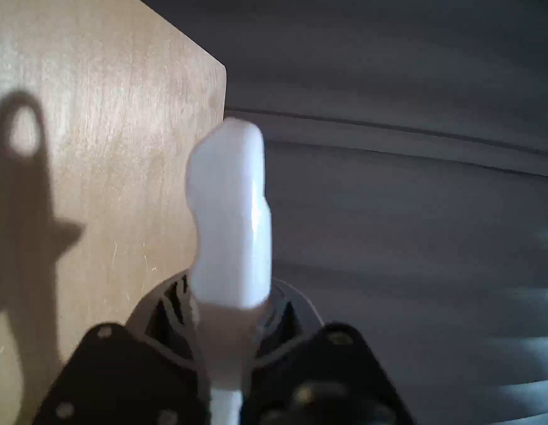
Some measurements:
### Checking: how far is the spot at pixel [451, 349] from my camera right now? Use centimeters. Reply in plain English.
Relative to the camera, the spot at pixel [451, 349] sits at a depth of 111.0 centimeters.

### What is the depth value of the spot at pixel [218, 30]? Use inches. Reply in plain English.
The spot at pixel [218, 30] lies at roughly 32.4 inches from the camera.

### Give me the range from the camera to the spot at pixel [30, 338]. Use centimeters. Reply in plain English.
The spot at pixel [30, 338] lies at roughly 10.1 centimeters from the camera.

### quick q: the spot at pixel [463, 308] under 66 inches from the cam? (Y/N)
Y.

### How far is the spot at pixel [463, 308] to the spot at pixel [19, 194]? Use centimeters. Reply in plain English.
The actual distance between the spot at pixel [463, 308] and the spot at pixel [19, 194] is close to 127.7 centimeters.

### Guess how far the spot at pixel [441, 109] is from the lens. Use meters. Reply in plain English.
Seen from the camera, the spot at pixel [441, 109] lies at a depth of 0.856 meters.

